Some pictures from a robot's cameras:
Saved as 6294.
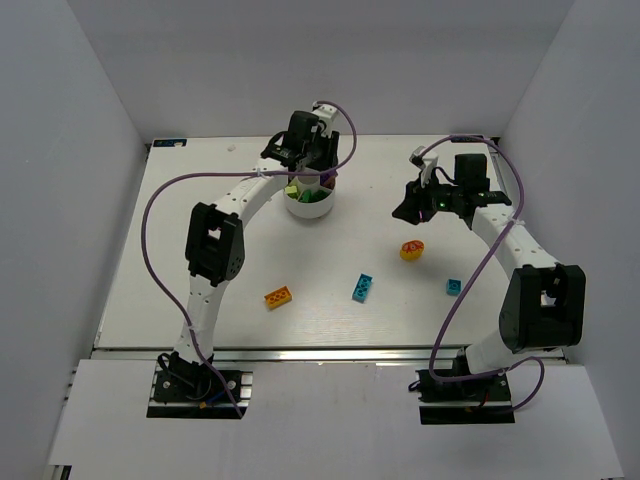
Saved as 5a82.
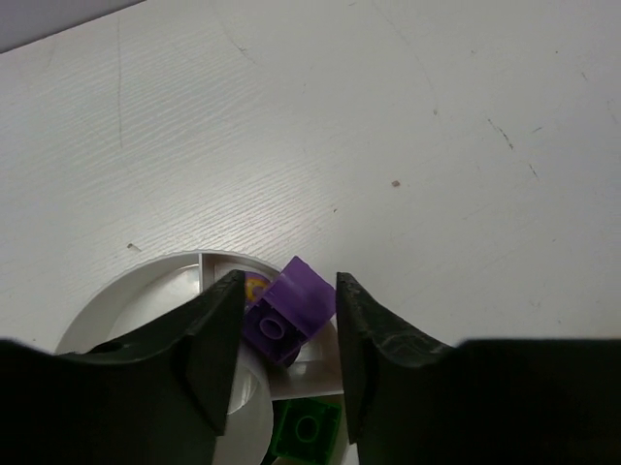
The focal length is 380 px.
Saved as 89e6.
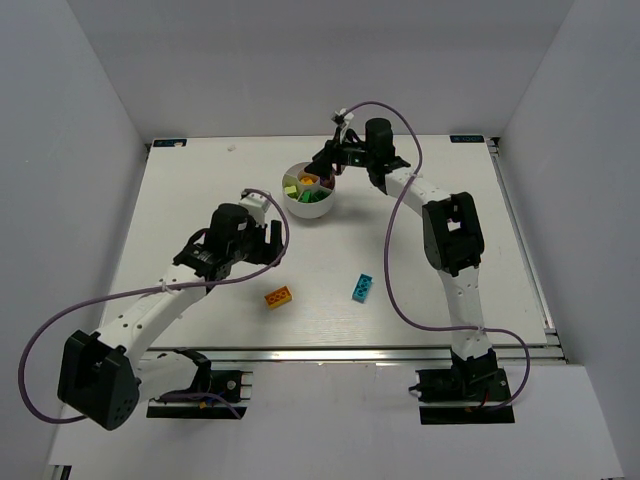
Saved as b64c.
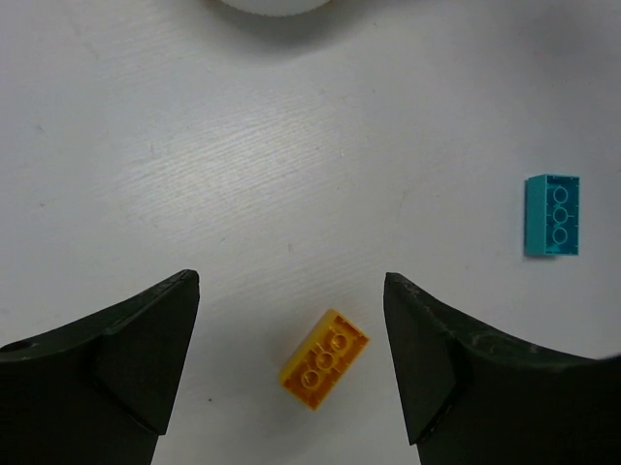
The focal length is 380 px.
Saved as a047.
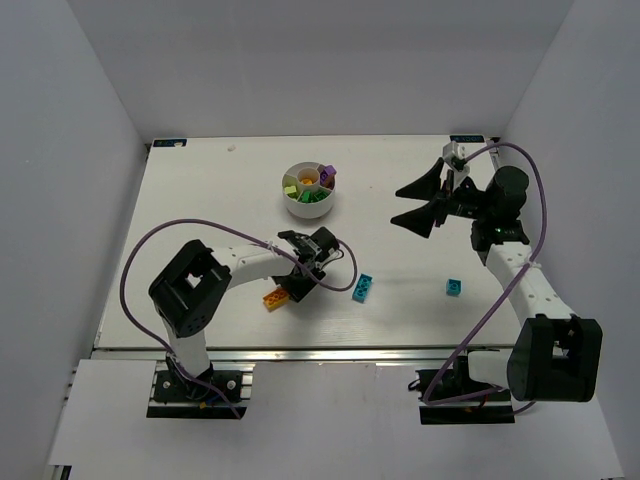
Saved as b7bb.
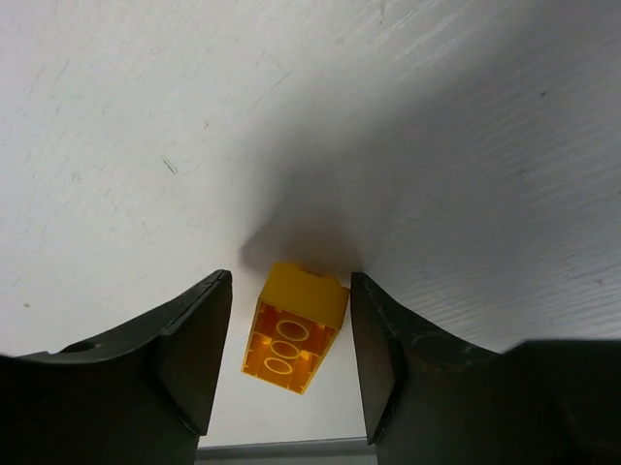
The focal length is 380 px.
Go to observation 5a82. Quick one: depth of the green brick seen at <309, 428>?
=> about 200mm
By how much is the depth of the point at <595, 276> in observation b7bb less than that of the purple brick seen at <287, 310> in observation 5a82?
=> 57mm
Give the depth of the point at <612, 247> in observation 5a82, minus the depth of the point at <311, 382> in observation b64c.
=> 64mm
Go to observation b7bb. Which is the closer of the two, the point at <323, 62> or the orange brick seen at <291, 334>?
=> the point at <323, 62>
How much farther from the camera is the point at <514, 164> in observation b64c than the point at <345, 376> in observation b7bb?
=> 112mm
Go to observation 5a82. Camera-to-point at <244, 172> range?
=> about 290mm
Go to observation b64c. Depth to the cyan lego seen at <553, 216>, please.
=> about 297mm
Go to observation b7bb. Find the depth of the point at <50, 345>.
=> about 299mm
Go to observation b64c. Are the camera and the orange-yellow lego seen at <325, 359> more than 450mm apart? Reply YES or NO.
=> NO
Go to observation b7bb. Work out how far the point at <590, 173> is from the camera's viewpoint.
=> about 98mm
